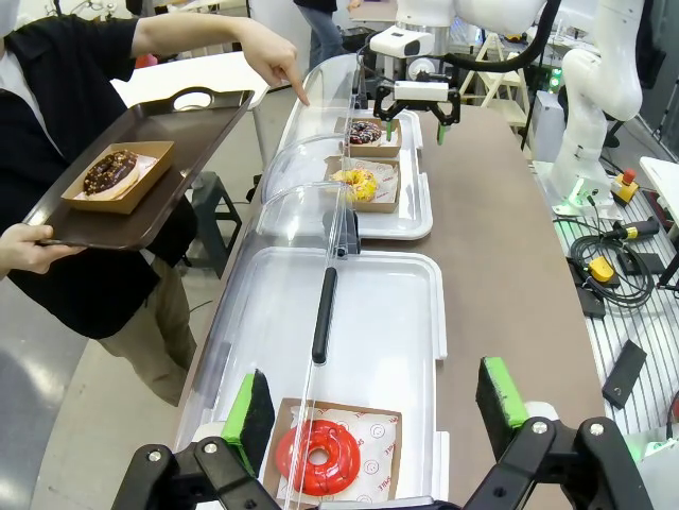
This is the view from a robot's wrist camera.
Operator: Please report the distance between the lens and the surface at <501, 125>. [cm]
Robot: 90.9
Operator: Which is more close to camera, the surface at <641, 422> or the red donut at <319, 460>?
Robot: red donut at <319, 460>
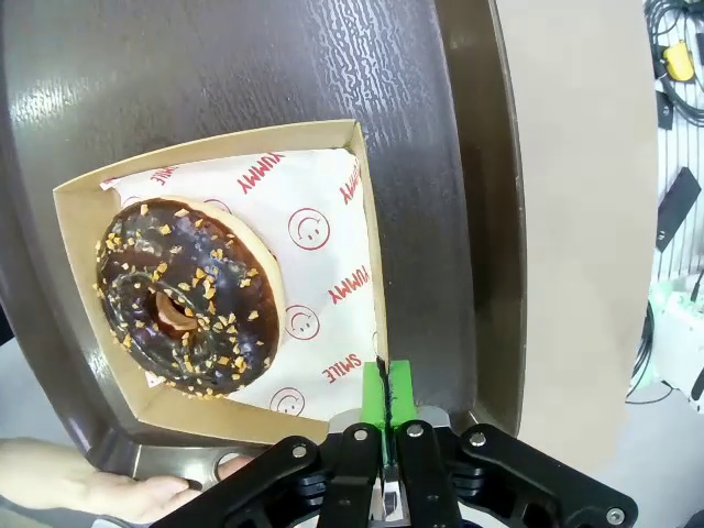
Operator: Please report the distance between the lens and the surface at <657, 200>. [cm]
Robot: 38.2
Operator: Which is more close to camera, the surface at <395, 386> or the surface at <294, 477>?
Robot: surface at <294, 477>
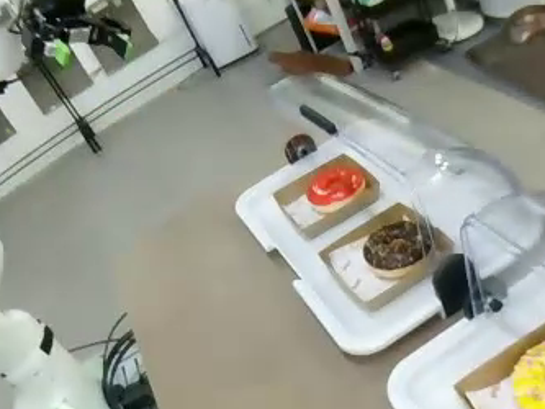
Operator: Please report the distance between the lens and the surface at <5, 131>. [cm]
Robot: 392.8
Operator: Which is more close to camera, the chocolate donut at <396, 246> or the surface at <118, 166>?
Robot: chocolate donut at <396, 246>
